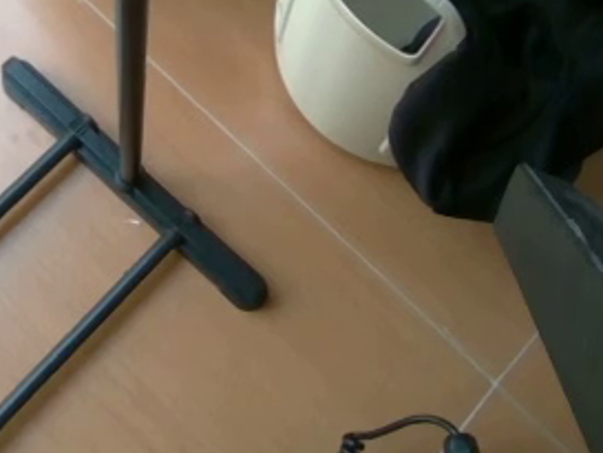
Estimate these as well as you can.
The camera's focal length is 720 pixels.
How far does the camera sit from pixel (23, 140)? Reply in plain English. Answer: Roughly 83.7 cm.
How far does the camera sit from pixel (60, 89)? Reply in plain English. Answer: Roughly 86.6 cm.
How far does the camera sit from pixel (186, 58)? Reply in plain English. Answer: Roughly 91.5 cm.
